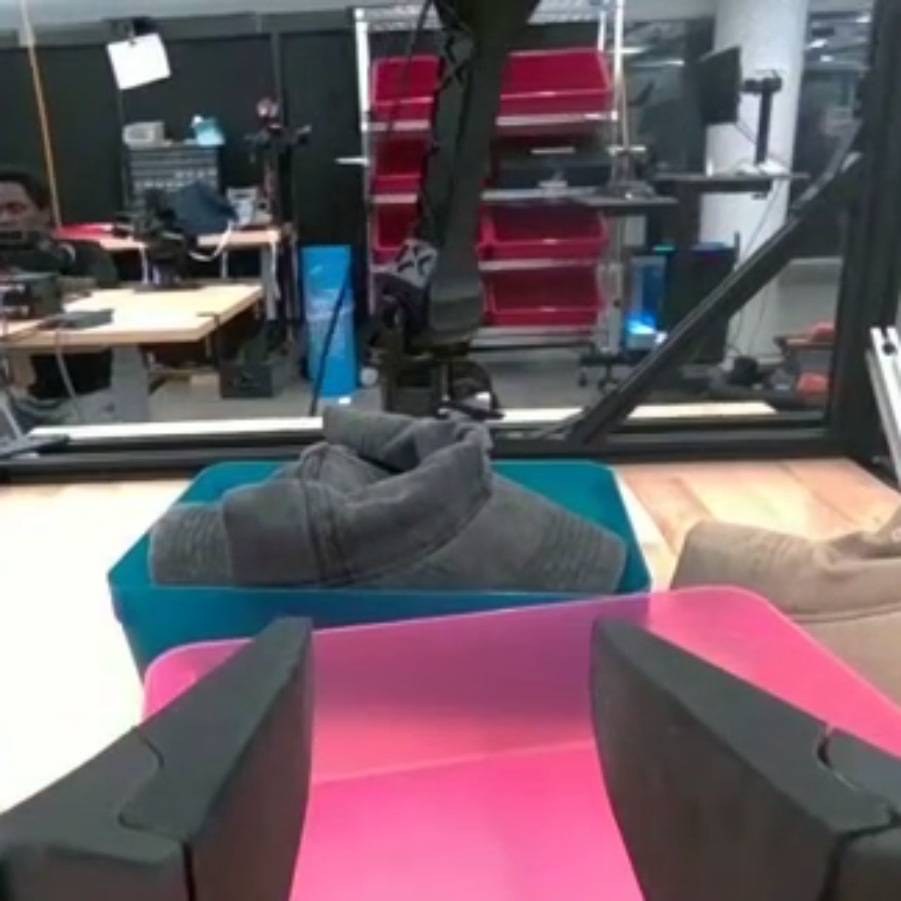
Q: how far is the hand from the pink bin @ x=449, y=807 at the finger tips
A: ~284 millimetres
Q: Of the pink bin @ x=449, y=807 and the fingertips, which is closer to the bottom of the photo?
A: the pink bin @ x=449, y=807
